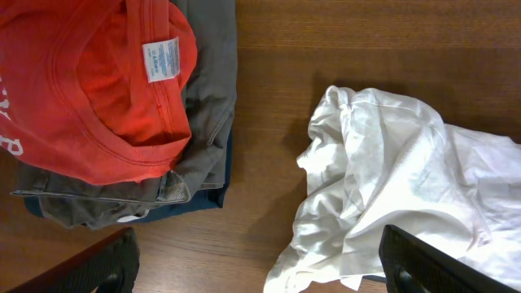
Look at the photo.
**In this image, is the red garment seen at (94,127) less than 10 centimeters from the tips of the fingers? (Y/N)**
N

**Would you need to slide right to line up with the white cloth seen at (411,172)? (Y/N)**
Y

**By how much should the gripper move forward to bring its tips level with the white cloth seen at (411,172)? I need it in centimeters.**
14.8 centimeters

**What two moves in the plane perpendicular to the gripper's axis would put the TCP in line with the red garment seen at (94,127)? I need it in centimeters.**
left: 15.7 centimeters, down: 2.0 centimeters

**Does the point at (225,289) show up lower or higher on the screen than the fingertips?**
lower

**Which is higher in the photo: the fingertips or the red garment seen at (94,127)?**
the red garment seen at (94,127)

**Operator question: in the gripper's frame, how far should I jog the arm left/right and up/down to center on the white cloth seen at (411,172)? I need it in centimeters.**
right: 14.6 centimeters, down: 6.2 centimeters

